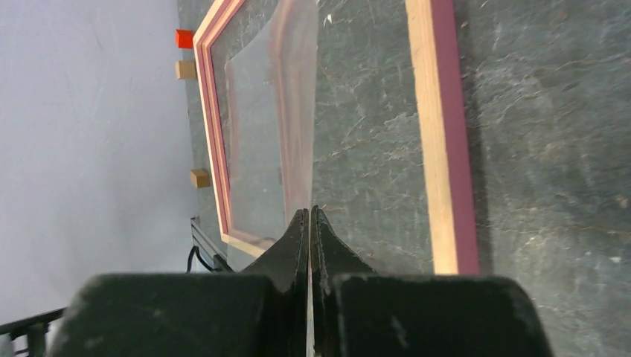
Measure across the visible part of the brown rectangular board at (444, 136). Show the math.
True span ≈ 2.3 cm
Edge pixels: (421, 139), (466, 134)
Span in pixels = sqrt((466 - 421)^2 + (139 - 134)^2) = 45 px
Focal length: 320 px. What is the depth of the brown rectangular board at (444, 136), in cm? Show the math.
Distance from the camera = focal length * true span / span in pixels = 320 * 2.3 / 45 = 16.4 cm
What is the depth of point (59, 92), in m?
0.628
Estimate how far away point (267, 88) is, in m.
0.364
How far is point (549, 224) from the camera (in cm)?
14.8
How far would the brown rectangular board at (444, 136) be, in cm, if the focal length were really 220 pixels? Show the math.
Distance from the camera = focal length * true span / span in pixels = 220 * 2.3 / 45 = 11.2 cm
